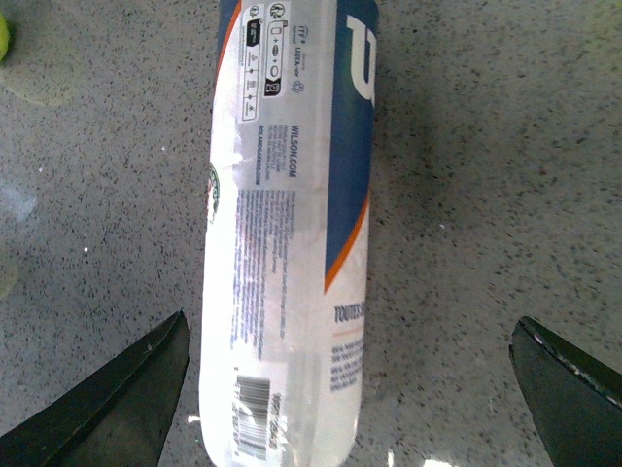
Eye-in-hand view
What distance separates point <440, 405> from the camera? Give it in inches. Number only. 7
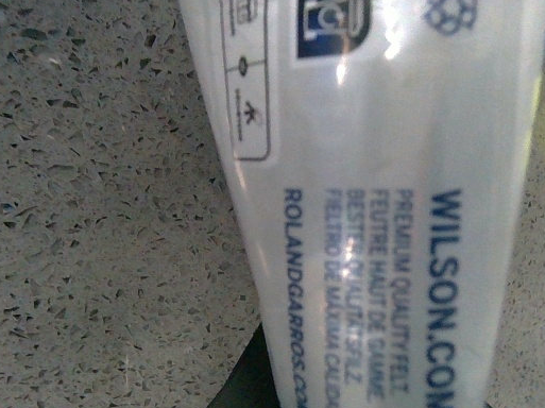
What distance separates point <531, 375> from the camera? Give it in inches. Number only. 8
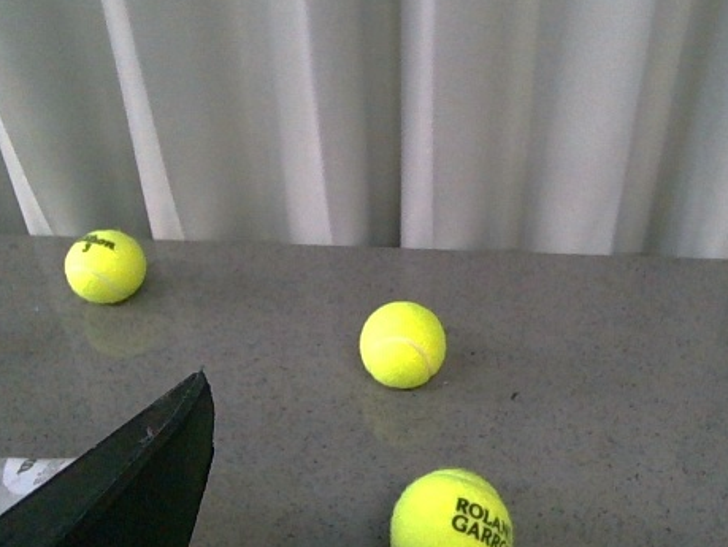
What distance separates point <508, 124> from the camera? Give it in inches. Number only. 25
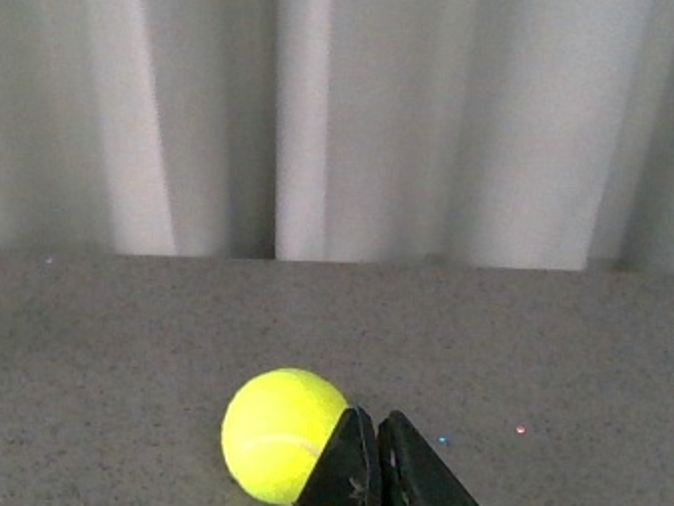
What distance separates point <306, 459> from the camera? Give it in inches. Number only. 15
